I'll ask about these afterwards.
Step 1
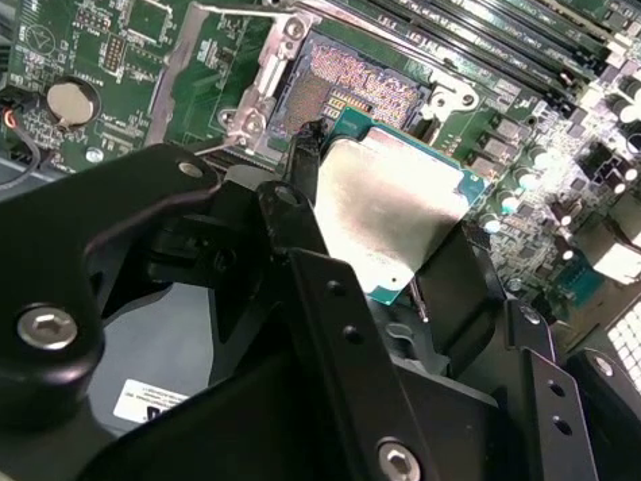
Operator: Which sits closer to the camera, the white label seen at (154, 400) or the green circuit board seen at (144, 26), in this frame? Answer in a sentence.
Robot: Between the white label seen at (154, 400) and the green circuit board seen at (144, 26), the one that comes first in depth is the white label.
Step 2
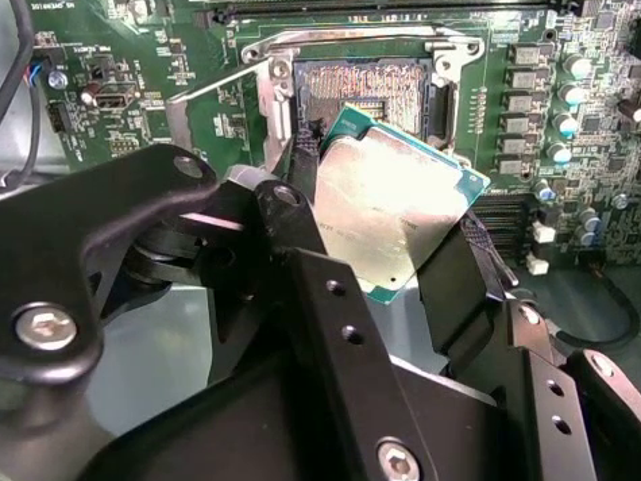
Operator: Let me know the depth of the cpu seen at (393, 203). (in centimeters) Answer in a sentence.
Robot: The camera's distance to the cpu seen at (393, 203) comes out to 14.3 centimetres.
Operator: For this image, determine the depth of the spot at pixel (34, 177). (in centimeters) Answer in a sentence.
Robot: The range from the camera to the spot at pixel (34, 177) is 28.4 centimetres.
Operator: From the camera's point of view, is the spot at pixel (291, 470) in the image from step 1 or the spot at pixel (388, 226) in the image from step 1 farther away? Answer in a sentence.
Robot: Between the spot at pixel (388, 226) in the image from step 1 and the spot at pixel (291, 470) in the image from step 1, the greater distance from the camera belongs to the spot at pixel (388, 226) in the image from step 1.
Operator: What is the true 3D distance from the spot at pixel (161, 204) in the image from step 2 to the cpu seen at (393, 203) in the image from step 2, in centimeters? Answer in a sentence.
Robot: The actual distance between the spot at pixel (161, 204) in the image from step 2 and the cpu seen at (393, 203) in the image from step 2 is close to 6.8 centimetres.
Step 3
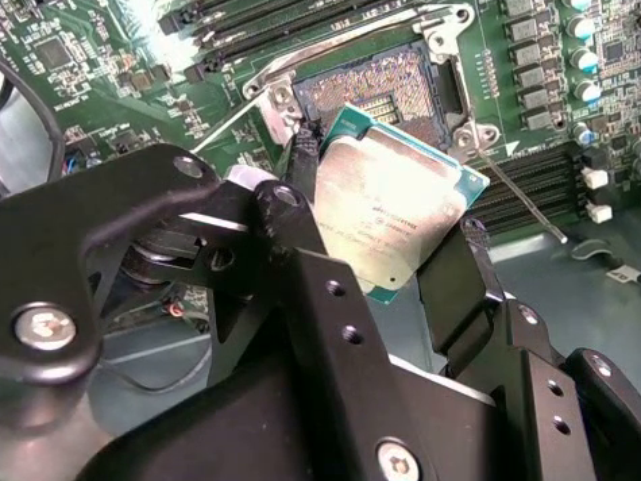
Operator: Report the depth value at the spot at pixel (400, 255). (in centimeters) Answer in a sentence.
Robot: The spot at pixel (400, 255) appears at a camera distance of 15.4 centimetres.
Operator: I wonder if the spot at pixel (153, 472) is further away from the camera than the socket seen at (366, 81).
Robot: No.
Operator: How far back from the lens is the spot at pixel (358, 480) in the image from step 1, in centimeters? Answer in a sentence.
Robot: The estimated depth of the spot at pixel (358, 480) in the image from step 1 from the camera is 6.0 centimetres.
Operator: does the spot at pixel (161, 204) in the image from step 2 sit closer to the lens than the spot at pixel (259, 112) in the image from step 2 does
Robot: Yes.
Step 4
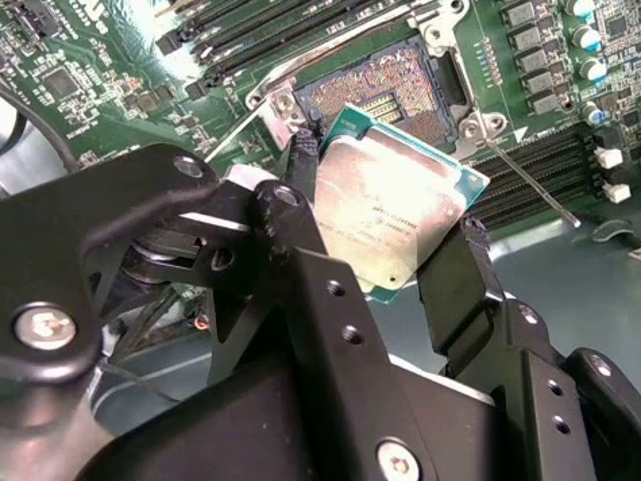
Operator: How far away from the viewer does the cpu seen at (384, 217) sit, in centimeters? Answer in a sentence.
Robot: The cpu seen at (384, 217) lies at roughly 14.7 centimetres from the camera.
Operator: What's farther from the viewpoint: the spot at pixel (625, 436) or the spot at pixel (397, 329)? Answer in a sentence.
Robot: In terms of distance to the camera, between the spot at pixel (625, 436) and the spot at pixel (397, 329) the larger belongs to the spot at pixel (397, 329).
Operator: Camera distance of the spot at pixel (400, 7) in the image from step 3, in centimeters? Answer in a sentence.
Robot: From where the picture was taken, the spot at pixel (400, 7) in the image from step 3 is about 21.2 centimetres away.
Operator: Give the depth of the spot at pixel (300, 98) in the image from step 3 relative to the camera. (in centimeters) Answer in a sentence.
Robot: The range from the camera to the spot at pixel (300, 98) in the image from step 3 is 23.4 centimetres.
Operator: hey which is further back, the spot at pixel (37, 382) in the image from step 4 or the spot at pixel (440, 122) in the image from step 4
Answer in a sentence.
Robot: Measured from the camera, the farther of the spot at pixel (37, 382) in the image from step 4 and the spot at pixel (440, 122) in the image from step 4 is the spot at pixel (440, 122) in the image from step 4.
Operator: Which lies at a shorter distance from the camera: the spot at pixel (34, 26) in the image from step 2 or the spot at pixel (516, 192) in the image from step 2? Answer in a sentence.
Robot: Depth-wise, of the spot at pixel (34, 26) in the image from step 2 and the spot at pixel (516, 192) in the image from step 2, the nearer is the spot at pixel (34, 26) in the image from step 2.
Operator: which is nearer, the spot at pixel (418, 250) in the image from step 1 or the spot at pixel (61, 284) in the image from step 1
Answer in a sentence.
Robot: Checking the spot at pixel (418, 250) in the image from step 1 against the spot at pixel (61, 284) in the image from step 1, the one with less depth is the spot at pixel (61, 284) in the image from step 1.
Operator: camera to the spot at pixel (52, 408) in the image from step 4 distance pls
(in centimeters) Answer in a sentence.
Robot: The depth of the spot at pixel (52, 408) in the image from step 4 is 6.2 centimetres.
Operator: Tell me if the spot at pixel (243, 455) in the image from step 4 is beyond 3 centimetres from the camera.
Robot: Yes.
